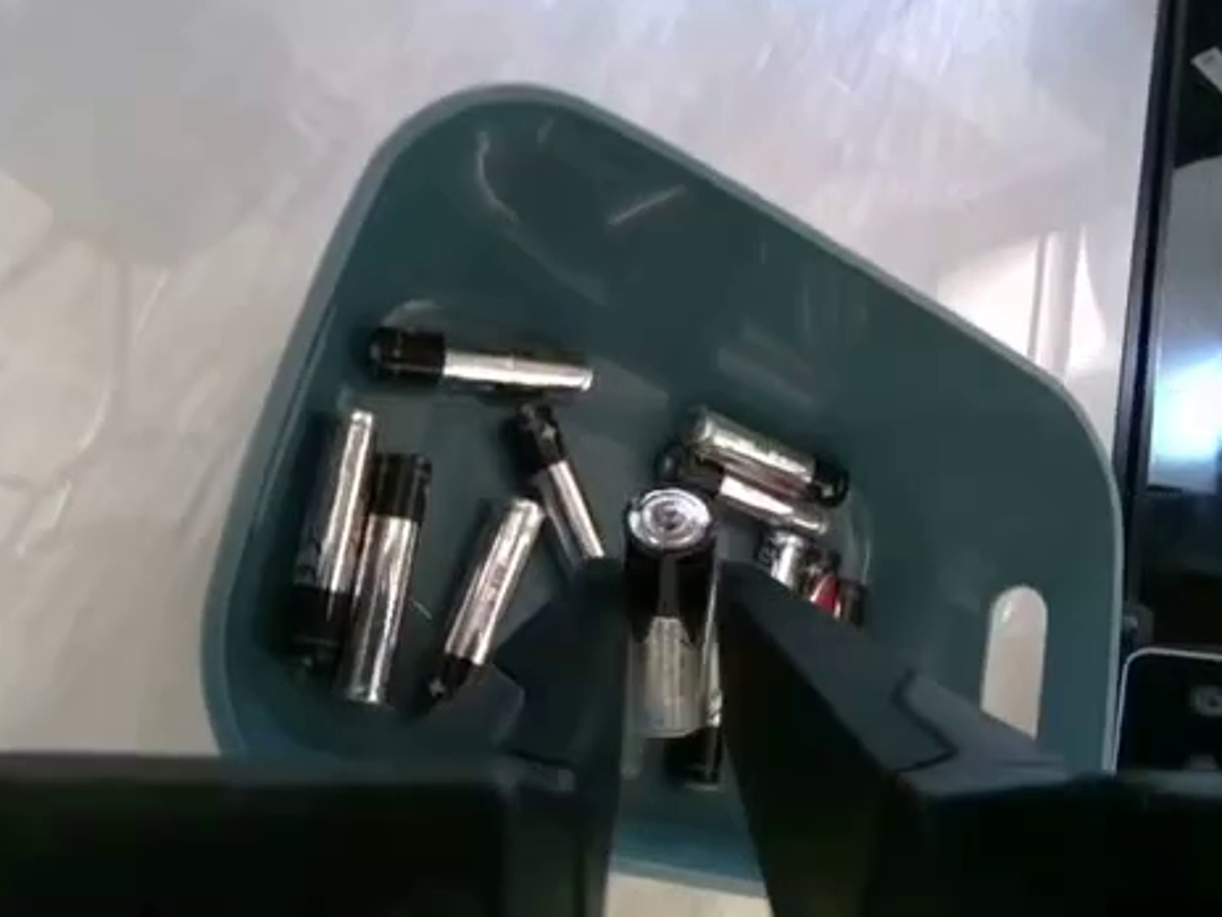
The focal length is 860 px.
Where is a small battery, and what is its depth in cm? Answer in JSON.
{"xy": [396, 470], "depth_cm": 15.3}
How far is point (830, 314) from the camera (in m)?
0.157
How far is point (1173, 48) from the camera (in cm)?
32.6
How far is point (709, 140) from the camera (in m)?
0.212
